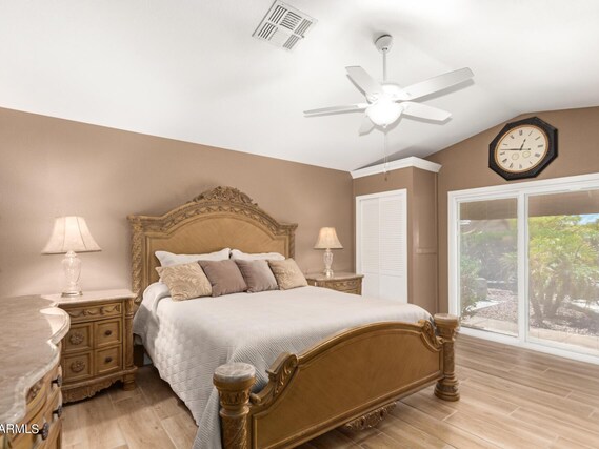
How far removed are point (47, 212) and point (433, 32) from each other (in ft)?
11.4

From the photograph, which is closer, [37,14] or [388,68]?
[37,14]

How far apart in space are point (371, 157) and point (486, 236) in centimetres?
188

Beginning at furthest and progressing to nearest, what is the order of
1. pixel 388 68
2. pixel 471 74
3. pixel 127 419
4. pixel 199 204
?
pixel 199 204, pixel 388 68, pixel 127 419, pixel 471 74

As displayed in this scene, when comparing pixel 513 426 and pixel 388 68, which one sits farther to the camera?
pixel 388 68

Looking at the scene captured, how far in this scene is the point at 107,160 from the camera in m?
3.28

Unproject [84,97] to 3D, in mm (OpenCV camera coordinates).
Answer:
(-1811, -1075, 2882)

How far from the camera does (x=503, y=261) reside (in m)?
4.23

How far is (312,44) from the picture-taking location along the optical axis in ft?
8.47

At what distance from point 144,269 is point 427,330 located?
2.66 meters

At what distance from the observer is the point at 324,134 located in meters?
4.13

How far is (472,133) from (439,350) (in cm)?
304

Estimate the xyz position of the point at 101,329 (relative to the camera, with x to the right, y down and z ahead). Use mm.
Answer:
(-1576, 838, 2720)

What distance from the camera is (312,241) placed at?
4.89 m

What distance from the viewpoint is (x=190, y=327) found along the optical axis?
2256 mm

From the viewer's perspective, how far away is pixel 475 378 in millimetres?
3083

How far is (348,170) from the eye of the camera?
529 centimetres

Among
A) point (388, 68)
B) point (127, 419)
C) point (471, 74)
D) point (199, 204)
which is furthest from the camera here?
point (199, 204)

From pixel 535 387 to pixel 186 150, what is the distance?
4041 millimetres

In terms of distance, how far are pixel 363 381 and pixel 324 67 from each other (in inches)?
96.2

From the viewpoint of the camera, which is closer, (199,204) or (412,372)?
(412,372)

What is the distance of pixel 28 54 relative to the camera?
2382 millimetres

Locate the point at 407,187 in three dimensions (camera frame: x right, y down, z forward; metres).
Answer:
(1.45, -0.49, 4.53)
